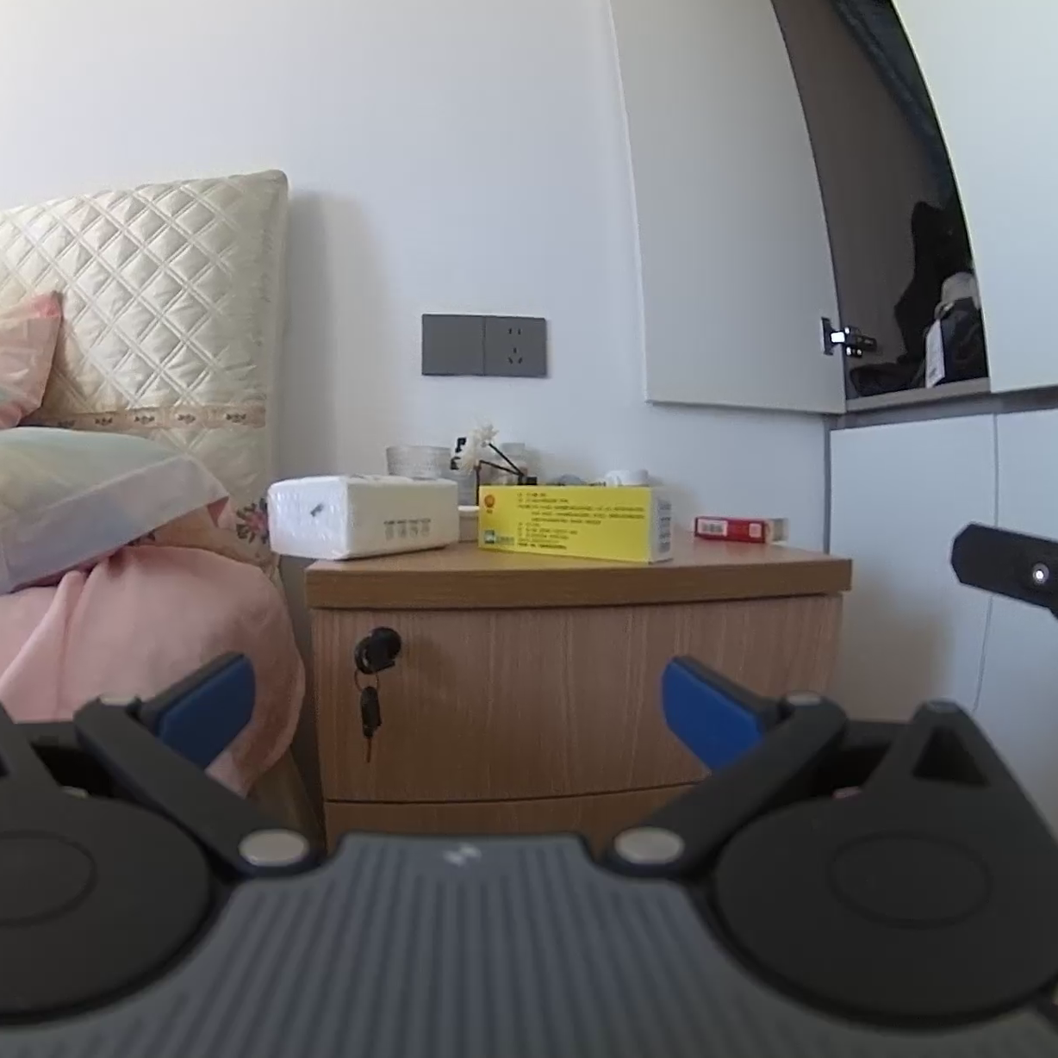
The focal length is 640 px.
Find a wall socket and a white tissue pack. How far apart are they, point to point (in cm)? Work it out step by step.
Wall socket: pixel (483, 345), depth ≈ 85.1 cm
White tissue pack: pixel (363, 516), depth ≈ 44.5 cm
Offset across the image ≈ 24.8 cm
Depth offset = 85.1 - 44.5 = 40.6 cm
Straight-line distance = sqrt(offset across the image^2 + depth offset^2) = sqrt(24.8^2 + 40.6^2) = 47.6 cm
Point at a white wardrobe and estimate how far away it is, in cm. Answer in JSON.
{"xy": [917, 599], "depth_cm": 68.6}
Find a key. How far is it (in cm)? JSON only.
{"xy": [370, 697], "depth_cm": 38.6}
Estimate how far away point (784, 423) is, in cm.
89.4
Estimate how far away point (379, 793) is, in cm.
41.2
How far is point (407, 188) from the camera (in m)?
0.830
